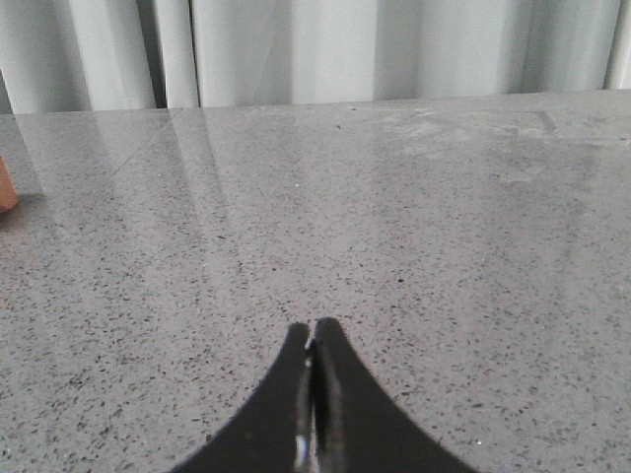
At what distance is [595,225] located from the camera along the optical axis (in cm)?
32.1

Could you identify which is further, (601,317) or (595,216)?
(595,216)

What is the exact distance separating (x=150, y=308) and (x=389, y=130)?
0.346 meters

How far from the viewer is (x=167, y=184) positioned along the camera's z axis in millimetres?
418

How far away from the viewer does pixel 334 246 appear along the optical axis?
12.27 inches

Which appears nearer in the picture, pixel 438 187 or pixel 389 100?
pixel 438 187

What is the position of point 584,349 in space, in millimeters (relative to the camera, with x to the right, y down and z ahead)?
(122, 56, 221)

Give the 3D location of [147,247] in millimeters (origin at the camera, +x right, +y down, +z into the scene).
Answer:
(-109, 15, 322)

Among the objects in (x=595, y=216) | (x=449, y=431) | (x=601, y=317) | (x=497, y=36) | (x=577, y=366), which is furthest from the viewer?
(x=497, y=36)

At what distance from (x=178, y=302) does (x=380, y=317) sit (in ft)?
0.359

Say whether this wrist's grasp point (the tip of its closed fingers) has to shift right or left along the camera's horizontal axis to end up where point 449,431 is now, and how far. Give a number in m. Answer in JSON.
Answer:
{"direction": "right", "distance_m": 0.049}

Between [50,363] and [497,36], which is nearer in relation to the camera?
[50,363]

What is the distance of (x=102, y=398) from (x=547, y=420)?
7.14 inches

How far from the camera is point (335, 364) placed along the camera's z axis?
91mm

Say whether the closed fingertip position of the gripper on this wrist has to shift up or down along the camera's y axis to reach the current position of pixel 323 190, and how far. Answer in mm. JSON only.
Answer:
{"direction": "up", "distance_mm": 60}

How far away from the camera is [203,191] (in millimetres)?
401

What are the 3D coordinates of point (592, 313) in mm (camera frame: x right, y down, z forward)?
(138, 44, 242)

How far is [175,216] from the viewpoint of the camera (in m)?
0.362

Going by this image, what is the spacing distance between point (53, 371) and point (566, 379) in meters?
0.226

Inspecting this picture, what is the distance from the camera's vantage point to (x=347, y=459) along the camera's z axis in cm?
6.3

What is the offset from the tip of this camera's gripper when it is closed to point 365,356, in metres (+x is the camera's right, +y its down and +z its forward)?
(0.021, 0.028, 0.107)

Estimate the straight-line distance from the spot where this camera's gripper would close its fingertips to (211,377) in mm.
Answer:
116

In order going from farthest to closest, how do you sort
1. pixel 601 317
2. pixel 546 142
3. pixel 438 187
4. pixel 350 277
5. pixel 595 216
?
pixel 546 142 > pixel 438 187 > pixel 595 216 > pixel 350 277 > pixel 601 317

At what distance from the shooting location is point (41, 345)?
0.792 feet

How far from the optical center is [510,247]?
30.0 centimetres

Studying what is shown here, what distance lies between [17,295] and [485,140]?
41.2 centimetres

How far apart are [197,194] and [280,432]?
0.343 metres
